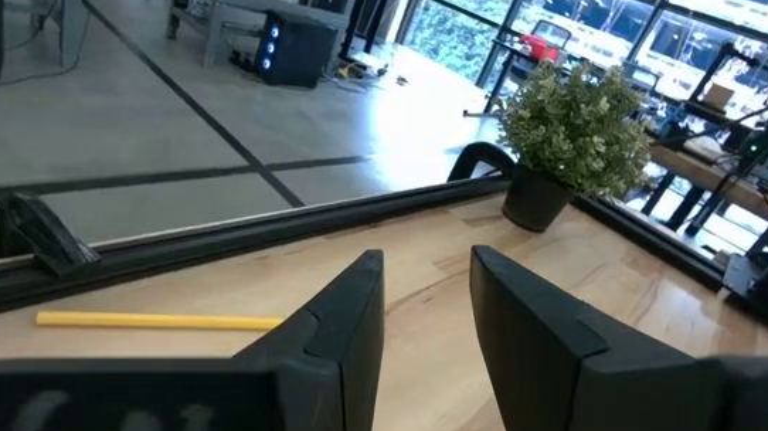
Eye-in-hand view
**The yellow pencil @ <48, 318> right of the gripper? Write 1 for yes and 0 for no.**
0

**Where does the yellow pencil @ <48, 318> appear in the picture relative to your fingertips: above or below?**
Below.

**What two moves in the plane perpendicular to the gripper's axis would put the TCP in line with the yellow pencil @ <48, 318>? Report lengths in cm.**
19.5 centimeters to the left, then 9.7 centimeters down.

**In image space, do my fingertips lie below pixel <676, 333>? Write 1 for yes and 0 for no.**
0.

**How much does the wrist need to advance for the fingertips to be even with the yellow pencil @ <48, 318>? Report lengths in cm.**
11.4 centimeters.

